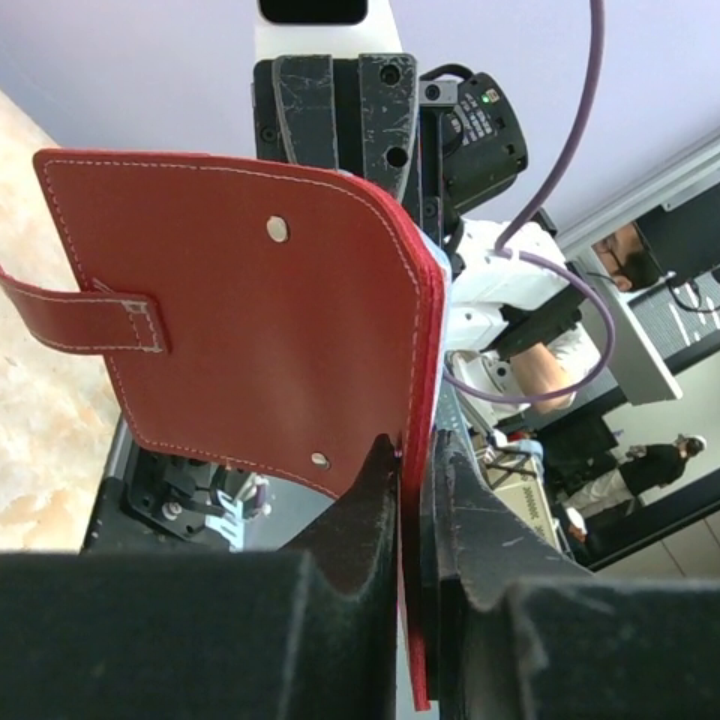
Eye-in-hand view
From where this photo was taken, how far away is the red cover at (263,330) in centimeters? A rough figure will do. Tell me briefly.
About 17cm from the camera.
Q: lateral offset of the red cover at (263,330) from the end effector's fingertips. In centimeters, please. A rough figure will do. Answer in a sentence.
That's 4cm to the left.
